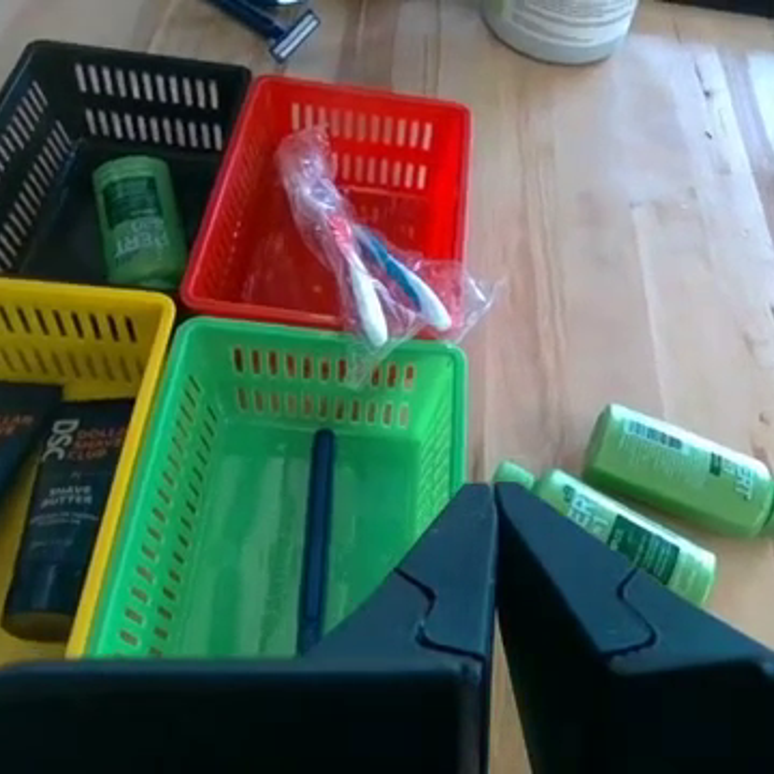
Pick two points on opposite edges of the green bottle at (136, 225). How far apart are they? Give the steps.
Actual size ≈ 3.8 cm
Edges: (99, 231), (180, 219)
Size in pixels = sqrt((180 - 99)^2 + (231 - 219)^2) = 82 px
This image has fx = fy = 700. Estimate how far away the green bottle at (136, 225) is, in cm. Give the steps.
Depth = focal length * actual size / size in pixels = 700 * 3.8 / 82 = 32.4 cm
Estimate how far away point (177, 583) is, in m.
0.267
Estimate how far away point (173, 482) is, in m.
0.262
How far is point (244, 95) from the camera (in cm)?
36.0
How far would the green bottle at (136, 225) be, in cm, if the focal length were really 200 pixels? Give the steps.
Depth = focal length * actual size / size in pixels = 200 * 3.8 / 82 = 9.3 cm
